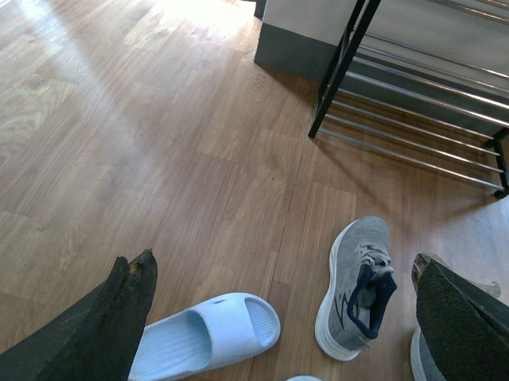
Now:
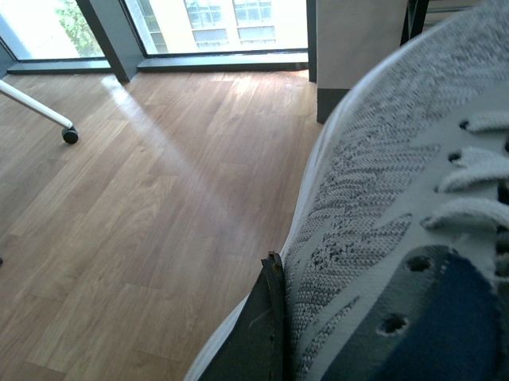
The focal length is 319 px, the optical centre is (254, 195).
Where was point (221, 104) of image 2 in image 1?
[147, 12]
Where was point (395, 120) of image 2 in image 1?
moved
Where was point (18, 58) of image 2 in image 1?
out of view
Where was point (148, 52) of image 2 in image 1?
out of view
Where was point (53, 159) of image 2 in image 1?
out of view
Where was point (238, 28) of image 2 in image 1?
out of view
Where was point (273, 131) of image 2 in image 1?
[204, 60]
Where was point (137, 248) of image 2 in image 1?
[6, 163]
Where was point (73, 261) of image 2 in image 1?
out of view
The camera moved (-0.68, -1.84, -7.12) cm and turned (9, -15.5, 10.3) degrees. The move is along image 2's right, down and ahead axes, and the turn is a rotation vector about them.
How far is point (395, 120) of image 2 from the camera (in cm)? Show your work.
Same point in image 1: it moved, so can't triangulate
Depth by eye ≈ 10.6 cm
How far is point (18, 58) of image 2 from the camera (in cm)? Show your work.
Same point in image 1: out of view, so can't triangulate
Depth by eye ≈ 164.8 cm
